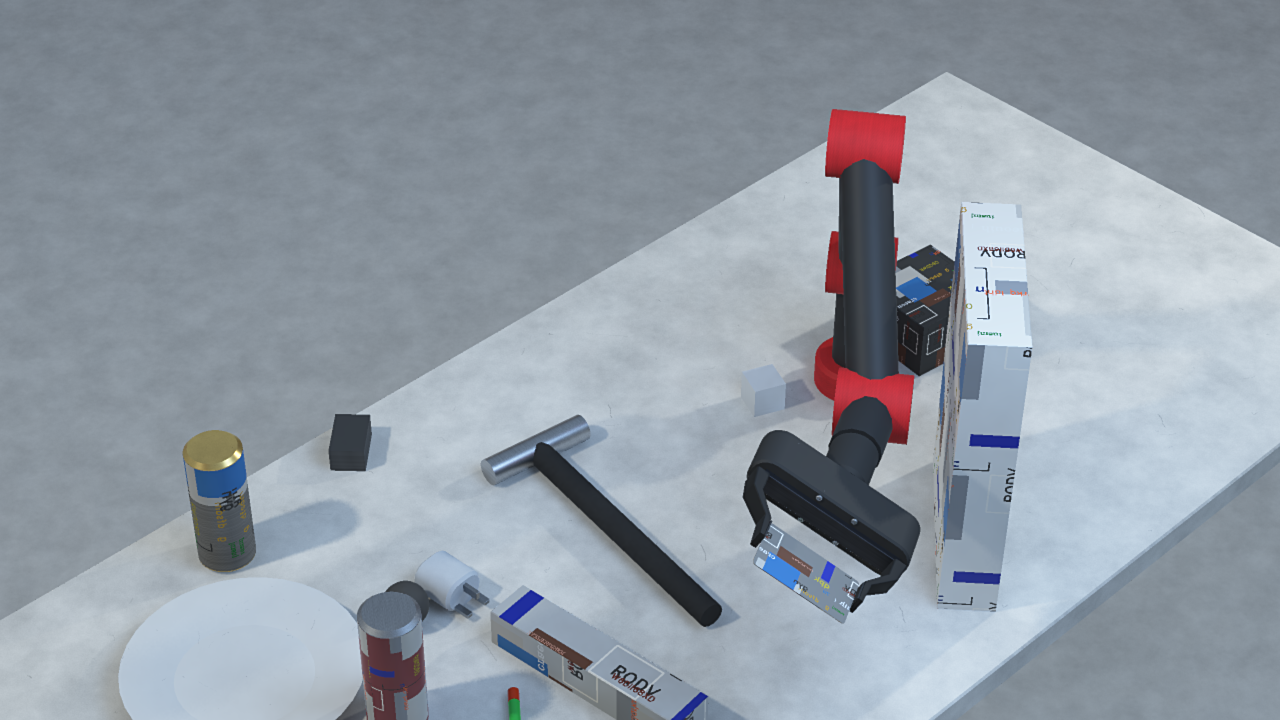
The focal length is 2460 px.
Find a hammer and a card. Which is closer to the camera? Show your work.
Hammer: pixel (599, 510), depth ≈ 228.7 cm
Card: pixel (806, 573), depth ≈ 191.6 cm
Compare the depths: 191.6 < 228.7
Closer to the camera: card
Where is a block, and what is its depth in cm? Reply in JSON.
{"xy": [763, 390], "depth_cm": 240.6}
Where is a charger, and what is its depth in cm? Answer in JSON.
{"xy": [449, 582], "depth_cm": 219.9}
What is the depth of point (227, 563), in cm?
224.3
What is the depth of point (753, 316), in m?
2.545
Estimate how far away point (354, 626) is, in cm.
217.9
